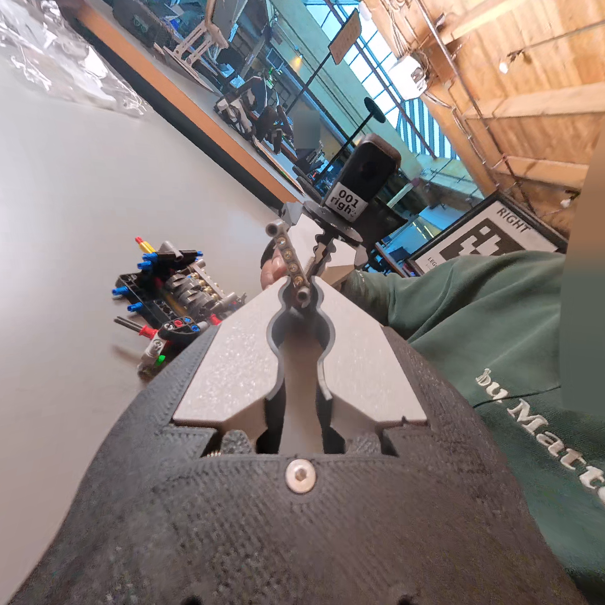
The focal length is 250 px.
Q1. Is the separation between the grey lego beam seen at (288, 258) and the camera under 30 centimeters?
A1. Yes.

Q2. Of the surface at (205, 308) and the surface at (136, 147), which one is farther from the camera?
A2. surface at (136, 147)

Q3. From the camera, how far is the surface at (167, 283)? (Unit: cm)
A3. 19.0

